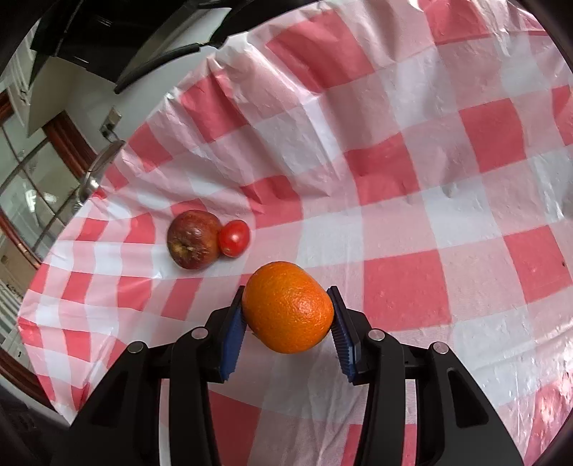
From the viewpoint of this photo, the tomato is 21.1cm away.
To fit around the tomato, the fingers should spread 3.1cm.
